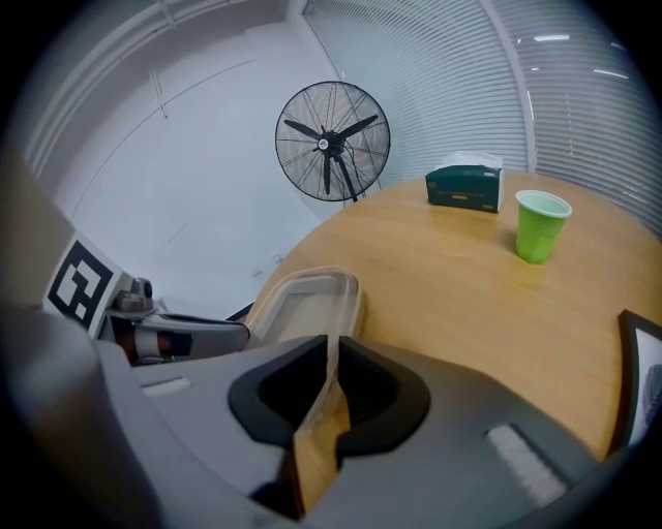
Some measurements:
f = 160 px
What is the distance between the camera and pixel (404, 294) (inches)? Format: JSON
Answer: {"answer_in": 7.0}
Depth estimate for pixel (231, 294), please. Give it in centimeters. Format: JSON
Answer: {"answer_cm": 140.2}
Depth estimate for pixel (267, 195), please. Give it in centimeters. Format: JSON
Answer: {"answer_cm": 119.5}
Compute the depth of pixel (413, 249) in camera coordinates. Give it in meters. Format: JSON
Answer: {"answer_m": 0.235}
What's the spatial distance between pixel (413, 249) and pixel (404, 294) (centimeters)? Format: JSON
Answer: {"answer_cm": 9.3}
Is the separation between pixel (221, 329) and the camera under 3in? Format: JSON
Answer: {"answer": false}
